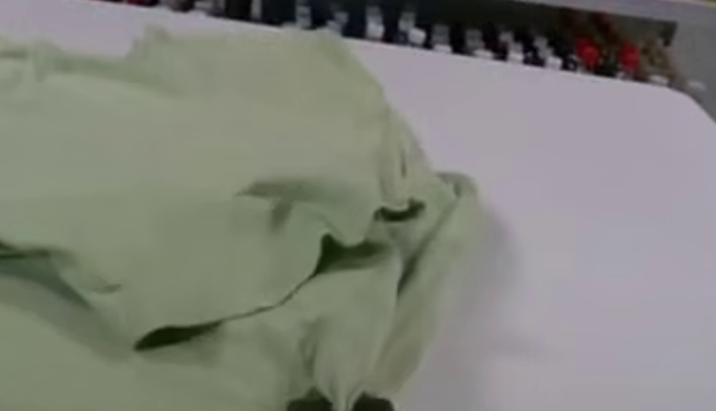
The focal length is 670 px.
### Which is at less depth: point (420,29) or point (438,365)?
point (438,365)

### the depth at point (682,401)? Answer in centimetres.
28.3cm

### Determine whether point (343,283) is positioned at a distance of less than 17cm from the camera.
nope

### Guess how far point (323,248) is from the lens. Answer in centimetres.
30.4cm

